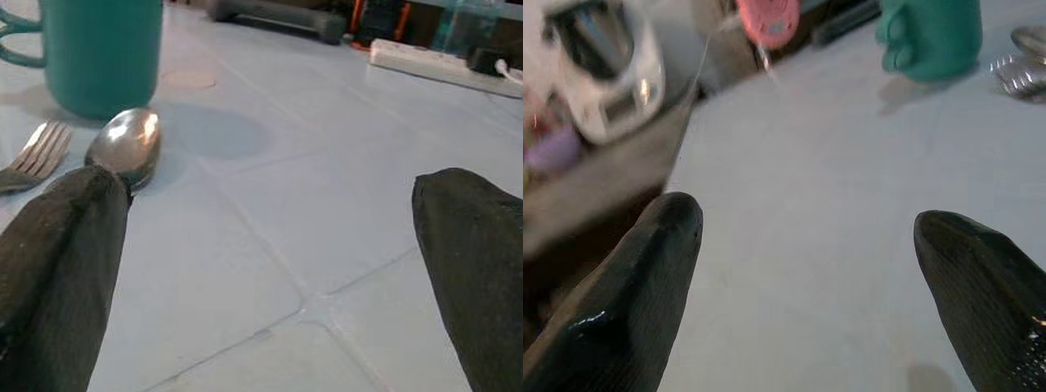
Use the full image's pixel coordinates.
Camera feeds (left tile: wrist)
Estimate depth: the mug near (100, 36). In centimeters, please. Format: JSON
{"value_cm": 27.9}

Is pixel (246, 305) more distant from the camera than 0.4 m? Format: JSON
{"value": false}

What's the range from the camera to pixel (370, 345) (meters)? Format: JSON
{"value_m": 0.192}

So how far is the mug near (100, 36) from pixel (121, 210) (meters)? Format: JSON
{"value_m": 0.218}

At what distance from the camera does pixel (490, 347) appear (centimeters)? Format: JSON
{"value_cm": 7.3}

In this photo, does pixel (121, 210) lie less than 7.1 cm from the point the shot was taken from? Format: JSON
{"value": false}

